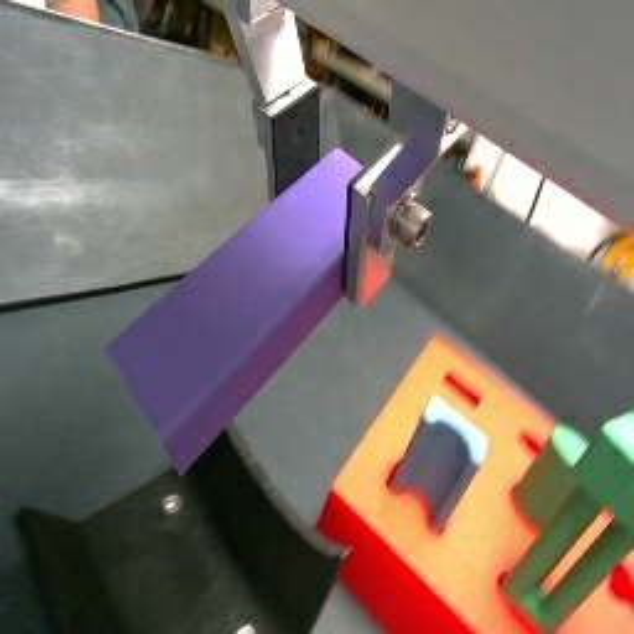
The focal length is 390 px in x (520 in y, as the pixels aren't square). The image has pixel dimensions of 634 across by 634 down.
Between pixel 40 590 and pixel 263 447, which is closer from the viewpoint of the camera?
pixel 40 590

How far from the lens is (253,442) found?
1.022ft

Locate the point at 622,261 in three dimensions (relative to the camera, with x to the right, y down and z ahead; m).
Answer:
(0.399, -0.053, 0.488)

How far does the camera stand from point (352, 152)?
0.657 metres

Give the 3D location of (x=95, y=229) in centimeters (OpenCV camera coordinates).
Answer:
(-20.2, -6.2, 36.2)

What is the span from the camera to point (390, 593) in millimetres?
235

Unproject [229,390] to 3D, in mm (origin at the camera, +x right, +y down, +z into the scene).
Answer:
(-23, 16, 111)

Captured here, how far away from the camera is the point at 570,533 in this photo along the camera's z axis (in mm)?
202

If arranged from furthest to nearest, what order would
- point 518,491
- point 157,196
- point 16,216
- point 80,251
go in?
1. point 157,196
2. point 80,251
3. point 16,216
4. point 518,491

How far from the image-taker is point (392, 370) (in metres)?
0.446

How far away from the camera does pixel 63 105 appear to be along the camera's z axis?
359 millimetres

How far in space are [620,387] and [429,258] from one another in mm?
262

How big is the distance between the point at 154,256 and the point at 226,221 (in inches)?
3.96

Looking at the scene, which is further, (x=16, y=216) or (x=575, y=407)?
(x=575, y=407)

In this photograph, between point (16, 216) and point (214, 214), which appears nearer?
point (16, 216)

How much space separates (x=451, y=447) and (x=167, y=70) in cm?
42.8

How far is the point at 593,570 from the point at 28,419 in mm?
346

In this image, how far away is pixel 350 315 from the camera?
0.496m

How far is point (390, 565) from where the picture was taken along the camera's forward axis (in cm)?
23.0

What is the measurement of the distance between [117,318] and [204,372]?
0.939ft

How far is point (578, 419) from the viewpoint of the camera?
0.474 m

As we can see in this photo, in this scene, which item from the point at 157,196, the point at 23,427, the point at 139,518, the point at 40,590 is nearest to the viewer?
the point at 40,590

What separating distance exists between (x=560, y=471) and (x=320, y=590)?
0.585 ft
